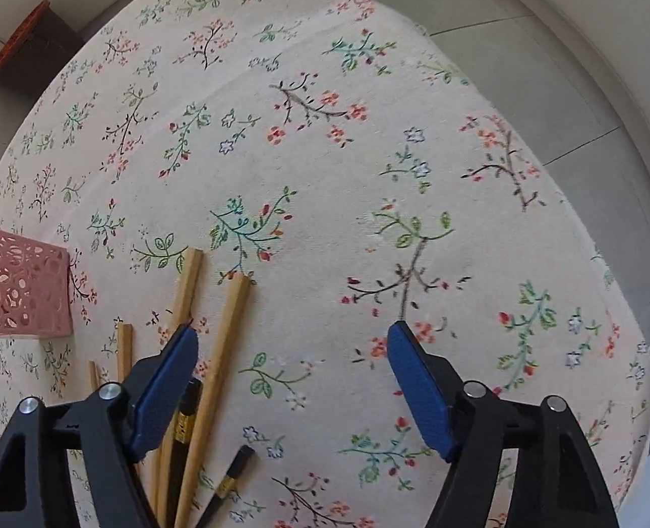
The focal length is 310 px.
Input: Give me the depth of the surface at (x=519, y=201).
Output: 5.1 in
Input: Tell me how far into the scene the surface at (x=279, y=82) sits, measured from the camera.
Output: 6.3 in
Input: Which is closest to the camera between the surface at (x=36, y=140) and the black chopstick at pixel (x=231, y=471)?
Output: the black chopstick at pixel (x=231, y=471)
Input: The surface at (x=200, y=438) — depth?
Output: 5.5 in
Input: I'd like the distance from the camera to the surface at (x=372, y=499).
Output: 4.9 in
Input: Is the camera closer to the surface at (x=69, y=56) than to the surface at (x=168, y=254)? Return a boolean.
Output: false
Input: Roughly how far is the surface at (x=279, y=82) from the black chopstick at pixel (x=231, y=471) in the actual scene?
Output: 8.6 in
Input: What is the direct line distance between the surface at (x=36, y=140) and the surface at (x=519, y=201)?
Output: 16.5 in
